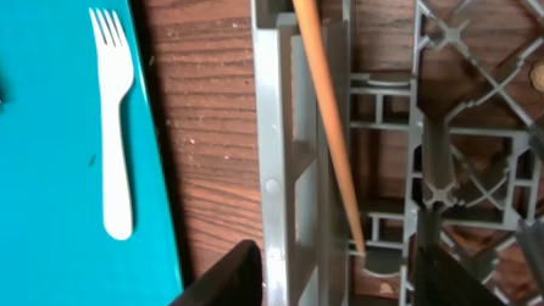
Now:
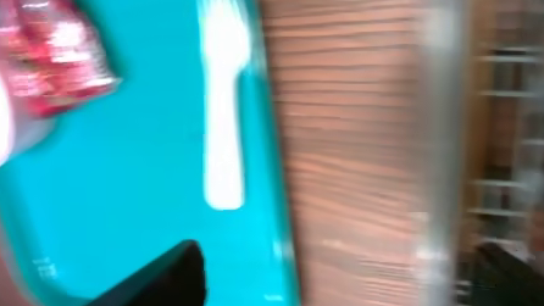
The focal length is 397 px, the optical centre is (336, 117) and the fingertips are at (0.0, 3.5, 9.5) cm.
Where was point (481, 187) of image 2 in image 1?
[370, 218]
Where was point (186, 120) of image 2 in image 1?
[74, 146]
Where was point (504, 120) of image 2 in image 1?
[392, 151]
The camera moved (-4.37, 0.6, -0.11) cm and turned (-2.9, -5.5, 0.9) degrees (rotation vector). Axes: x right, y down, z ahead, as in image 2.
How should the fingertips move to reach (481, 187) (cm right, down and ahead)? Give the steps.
In image 1: (370, 218)
Lens distortion: small
With the camera's turn undone = (370, 218) rotated by (2.9, 5.5, -0.9) degrees = (410, 197)
Disparity in x = 410 - 481 = -71 px
Pixels from centre = 410 - 336 = 74 px
Depth = (focal length × move right - pixels from centre × move ahead) / disparity = (397 × (-4.37) - 74 × (-0.11)) / (-71) = (-1734.89 - (-8.14)) / (-71) = -1726.75 / (-71) = 24.3 cm
Right of the camera = (x - centre x) × depth / focal length = (481 - 336) × 24.3 / 397 = 8.9 cm
Down from the camera = (y - centre y) × depth / focal length = (187 - 117) × 24.3 / 397 = 4.3 cm
Offset = (right, down, depth) - fingertips = (8.9, 4.3, 24.3) - (0.0, 3.5, 9.5) = (8.9, 0.8, 14.8) cm
Would the fingertips close on that exact spot? no
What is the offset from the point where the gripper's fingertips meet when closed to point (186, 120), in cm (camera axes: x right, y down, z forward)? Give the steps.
In image 1: (74, 146)
Lens distortion: small
With the camera's turn undone = (74, 146) rotated by (2.9, 5.5, -0.9) degrees = (126, 128)
Disparity in x = 126 - 186 = -60 px
Pixels from centre = 126 - 336 = -210 px
Depth = (focal length × move right - pixels from centre × move ahead) / disparity = (397 × (-4.37) - (-210) × (-0.11)) / (-60) = (-1734.89 - 23.1) / (-60) = -1757.99 / (-60) = 29.3 cm
Right of the camera = (x - centre x) × depth / focal length = (186 - 336) × 29.3 / 397 = -11.1 cm
Down from the camera = (y - centre y) × depth / focal length = (120 - 117) × 29.3 / 397 = 0.2 cm
Offset = (right, down, depth) - fingertips = (-11.1, 0.2, 29.3) - (0.0, 3.5, 9.5) = (-11.1, -3.3, 19.8) cm
Would the fingertips close on that exact spot? no
